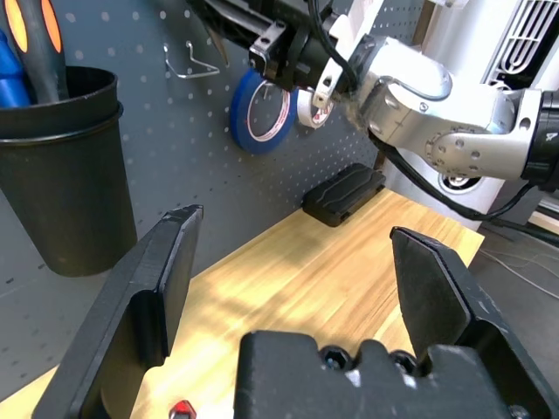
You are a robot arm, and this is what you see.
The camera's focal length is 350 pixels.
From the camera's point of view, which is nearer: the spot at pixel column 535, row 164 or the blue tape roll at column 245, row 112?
The nearer one is the spot at pixel column 535, row 164.

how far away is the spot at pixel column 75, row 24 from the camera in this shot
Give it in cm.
About 23.9 centimeters from the camera.

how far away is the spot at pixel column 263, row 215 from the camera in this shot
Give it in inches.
The depth is 21.8 inches.

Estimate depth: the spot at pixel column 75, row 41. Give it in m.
0.243 meters.

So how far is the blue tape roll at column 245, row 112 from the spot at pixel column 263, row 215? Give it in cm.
About 20.0 centimeters apart.

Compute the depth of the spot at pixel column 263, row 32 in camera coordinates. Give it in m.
0.244 meters, roughly.

